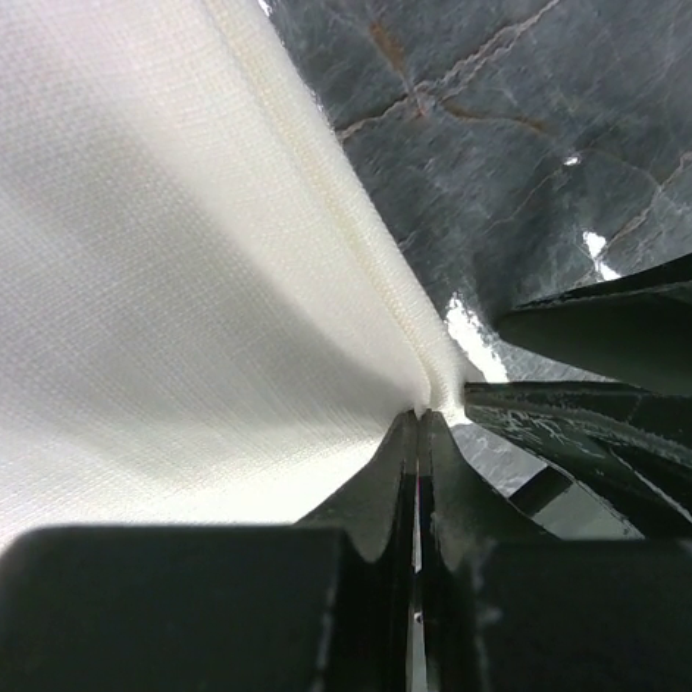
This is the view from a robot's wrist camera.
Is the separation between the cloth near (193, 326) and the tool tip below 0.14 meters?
Yes
